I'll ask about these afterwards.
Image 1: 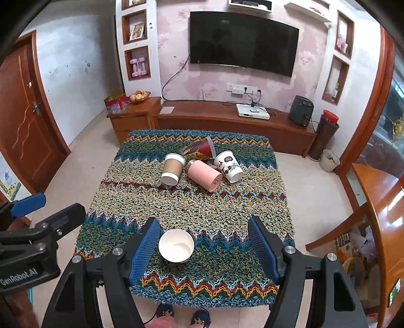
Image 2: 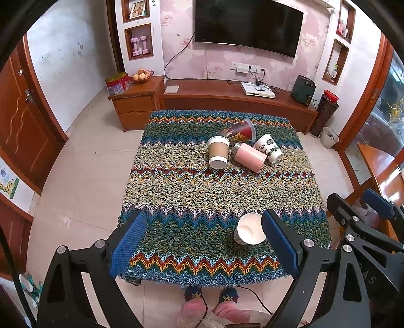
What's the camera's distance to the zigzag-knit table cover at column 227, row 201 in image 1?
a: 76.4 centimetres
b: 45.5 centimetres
b

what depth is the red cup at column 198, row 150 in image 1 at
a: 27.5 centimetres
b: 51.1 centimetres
b

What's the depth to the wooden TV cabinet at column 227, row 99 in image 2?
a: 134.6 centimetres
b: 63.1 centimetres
a

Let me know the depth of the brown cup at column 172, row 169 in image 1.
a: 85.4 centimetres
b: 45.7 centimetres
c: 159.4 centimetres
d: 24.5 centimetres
b

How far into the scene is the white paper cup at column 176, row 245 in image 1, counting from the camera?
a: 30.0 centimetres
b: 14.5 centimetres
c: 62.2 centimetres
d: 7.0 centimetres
a

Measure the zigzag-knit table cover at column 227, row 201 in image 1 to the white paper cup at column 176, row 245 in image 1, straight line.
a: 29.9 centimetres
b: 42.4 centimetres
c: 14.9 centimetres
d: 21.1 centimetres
d

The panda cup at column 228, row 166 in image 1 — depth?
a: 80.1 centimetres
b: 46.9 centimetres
b

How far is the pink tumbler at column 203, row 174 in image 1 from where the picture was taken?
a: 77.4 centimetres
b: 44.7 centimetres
b

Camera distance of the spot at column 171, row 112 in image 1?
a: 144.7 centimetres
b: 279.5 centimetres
a

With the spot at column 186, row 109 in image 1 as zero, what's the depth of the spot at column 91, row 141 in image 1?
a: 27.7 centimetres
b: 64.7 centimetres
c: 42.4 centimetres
a

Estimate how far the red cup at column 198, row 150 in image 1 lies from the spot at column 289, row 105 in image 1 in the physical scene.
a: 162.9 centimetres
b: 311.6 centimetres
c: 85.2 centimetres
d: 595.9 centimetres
a

